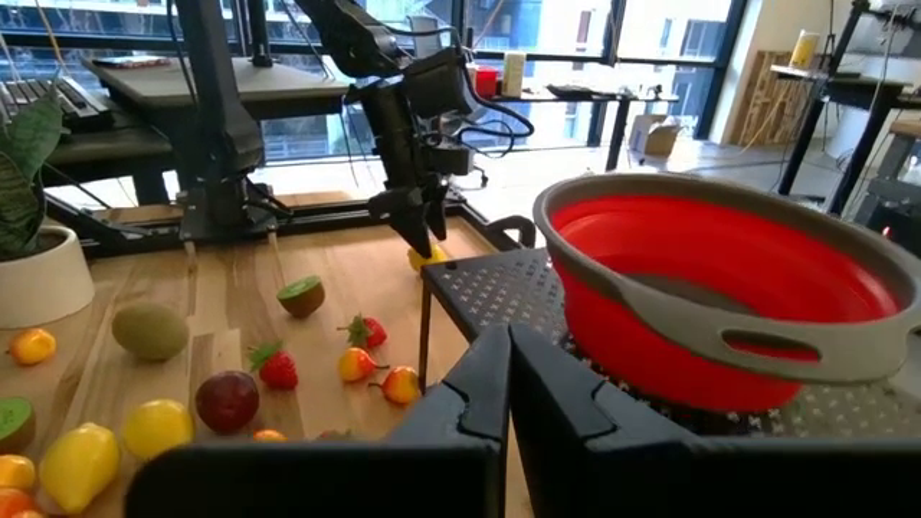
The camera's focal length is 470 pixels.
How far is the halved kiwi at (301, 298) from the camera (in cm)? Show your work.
Physical size: about 4.4 cm
Edges: (285, 307), (322, 288)
Apparent size = sqrt((322 - 285)^2 + (307 - 288)^2) = 42 px
Depth = focal length * physical size / apparent size = 470 * 4.4 / 42 = 49.2 cm
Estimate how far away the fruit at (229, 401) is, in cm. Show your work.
Physical size: about 4.7 cm
Edges: (207, 379), (249, 421)
Apparent size = sqrt((249 - 207)^2 + (421 - 379)^2) = 59 px
Depth = focal length * physical size / apparent size = 470 * 4.7 / 59 = 37.4 cm
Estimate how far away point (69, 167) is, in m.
0.801
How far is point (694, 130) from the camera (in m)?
4.920
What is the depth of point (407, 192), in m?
0.511
